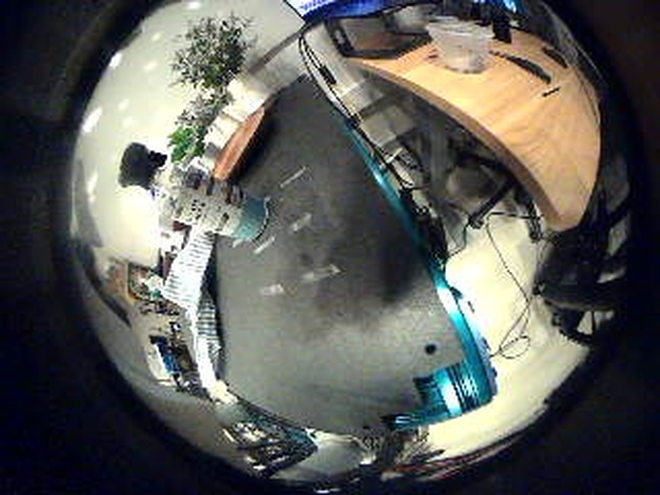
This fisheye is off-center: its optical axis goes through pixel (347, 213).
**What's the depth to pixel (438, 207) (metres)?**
0.86 metres

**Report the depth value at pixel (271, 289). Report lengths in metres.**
0.17 metres

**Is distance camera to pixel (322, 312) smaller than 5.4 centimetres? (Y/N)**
N

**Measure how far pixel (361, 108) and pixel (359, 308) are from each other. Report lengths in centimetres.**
82 centimetres

